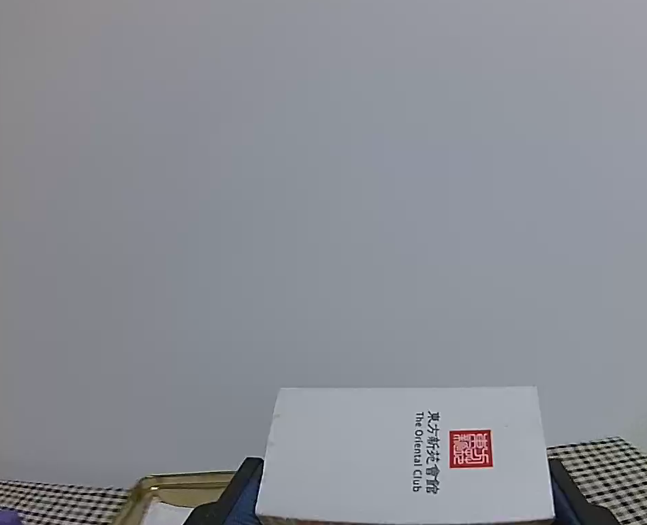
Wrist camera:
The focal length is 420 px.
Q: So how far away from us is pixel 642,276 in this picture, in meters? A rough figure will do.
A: 0.36 m
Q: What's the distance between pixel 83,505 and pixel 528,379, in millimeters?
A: 455 mm
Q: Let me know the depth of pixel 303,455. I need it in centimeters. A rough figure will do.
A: 9 cm
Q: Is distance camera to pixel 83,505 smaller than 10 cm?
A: no
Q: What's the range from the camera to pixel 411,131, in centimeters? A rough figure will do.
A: 35 cm
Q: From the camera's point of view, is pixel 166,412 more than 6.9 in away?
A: yes
